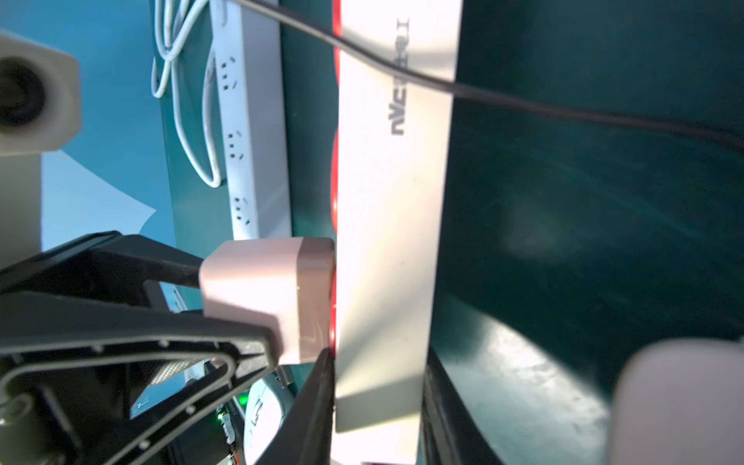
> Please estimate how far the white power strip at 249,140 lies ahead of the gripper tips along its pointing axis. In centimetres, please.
approximately 9.6 centimeters
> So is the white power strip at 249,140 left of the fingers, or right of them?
left
